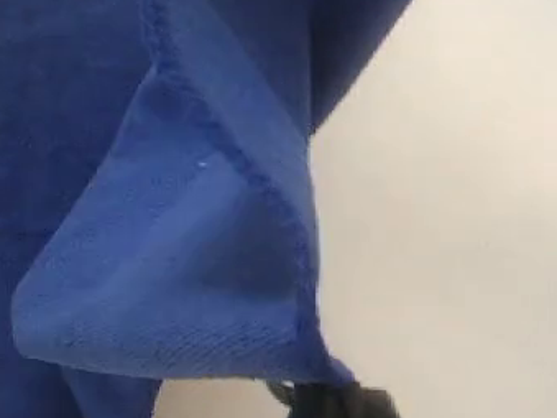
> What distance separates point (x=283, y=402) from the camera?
roughly 0.42 meters
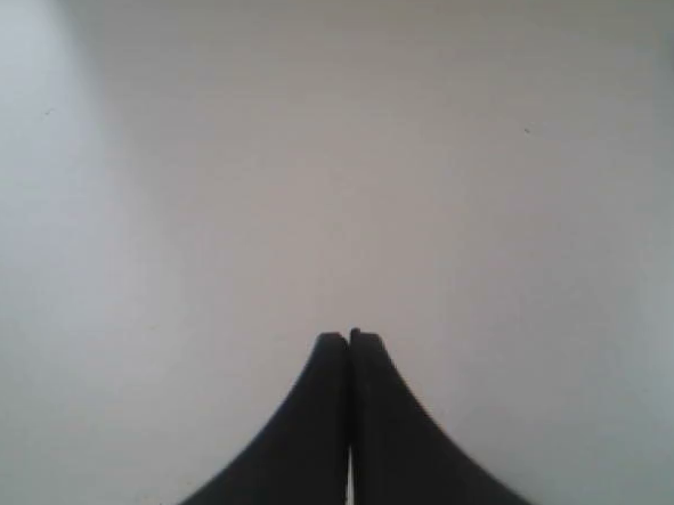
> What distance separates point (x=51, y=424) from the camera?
roughly 0.25 meters
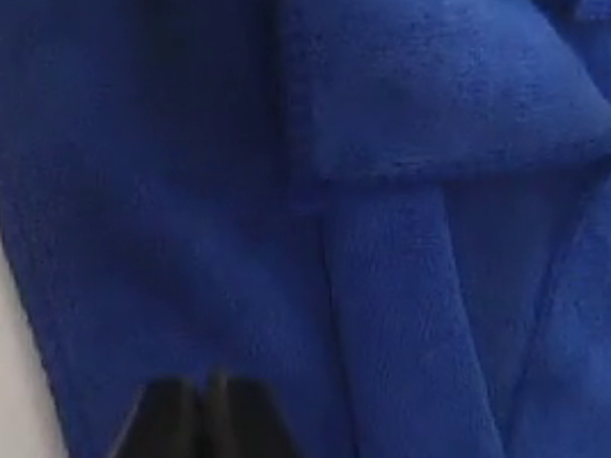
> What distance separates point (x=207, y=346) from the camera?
roughly 0.24 meters
